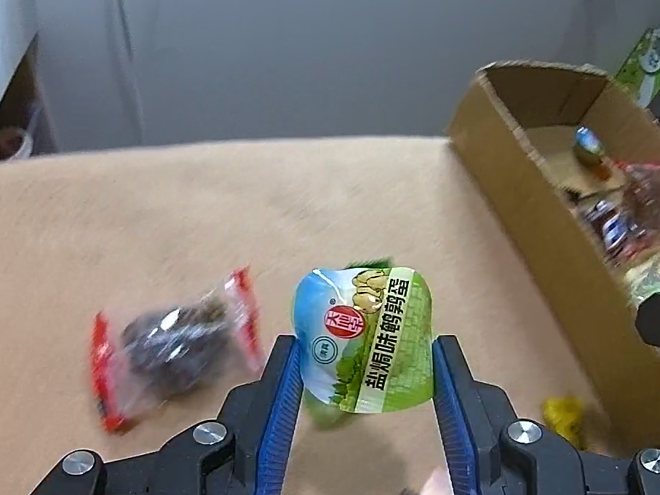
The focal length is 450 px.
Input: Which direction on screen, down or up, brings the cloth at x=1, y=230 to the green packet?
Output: down
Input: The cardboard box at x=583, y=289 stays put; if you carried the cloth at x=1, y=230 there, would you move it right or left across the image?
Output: right
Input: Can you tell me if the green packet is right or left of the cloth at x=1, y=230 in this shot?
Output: right
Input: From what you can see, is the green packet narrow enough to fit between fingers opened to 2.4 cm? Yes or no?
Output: no
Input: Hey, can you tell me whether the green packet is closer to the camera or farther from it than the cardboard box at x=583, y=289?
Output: closer
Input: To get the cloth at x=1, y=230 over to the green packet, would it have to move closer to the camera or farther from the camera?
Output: closer
